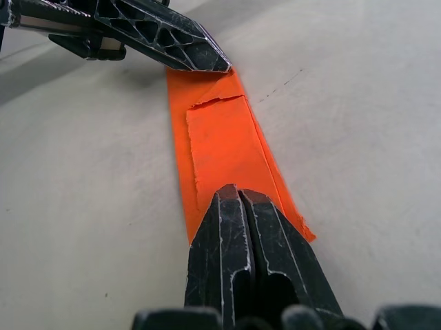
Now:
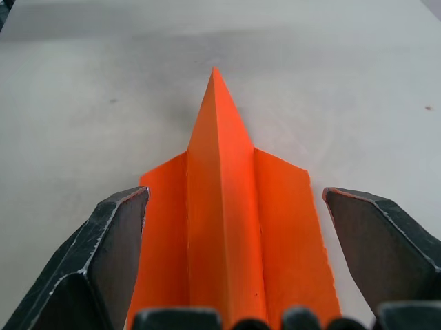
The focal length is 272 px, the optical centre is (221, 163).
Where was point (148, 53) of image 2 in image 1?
hidden
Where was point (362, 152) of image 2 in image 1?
out of view
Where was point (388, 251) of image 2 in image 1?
on the gripper
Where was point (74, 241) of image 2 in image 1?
on the gripper
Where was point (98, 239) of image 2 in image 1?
on the gripper
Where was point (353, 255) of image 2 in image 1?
on the gripper
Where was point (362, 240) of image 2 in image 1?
on the gripper
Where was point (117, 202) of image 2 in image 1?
on the gripper
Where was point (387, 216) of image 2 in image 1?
on the gripper
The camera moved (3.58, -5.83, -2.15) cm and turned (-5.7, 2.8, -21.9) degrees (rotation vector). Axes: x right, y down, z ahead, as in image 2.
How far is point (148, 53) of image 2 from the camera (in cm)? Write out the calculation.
Same point in image 1: hidden, so can't triangulate
Depth by eye ≈ 20.8 cm
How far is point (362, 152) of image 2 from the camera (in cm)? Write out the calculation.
Same point in image 1: out of view, so can't triangulate
Depth by eye ≈ 15.6 cm
